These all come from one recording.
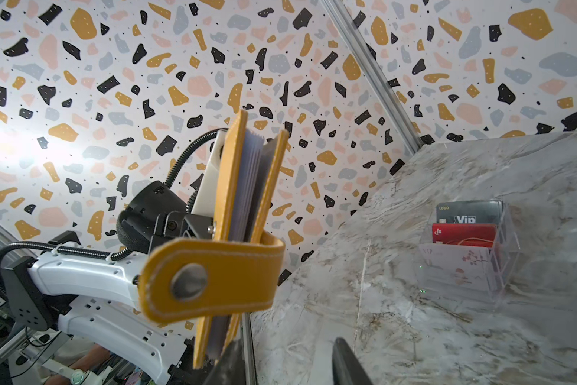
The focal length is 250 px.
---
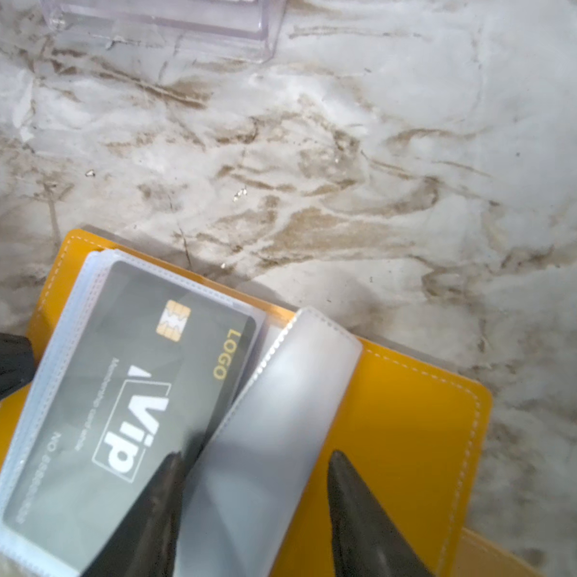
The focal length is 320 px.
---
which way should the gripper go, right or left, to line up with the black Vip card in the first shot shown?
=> right
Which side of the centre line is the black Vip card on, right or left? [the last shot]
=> left
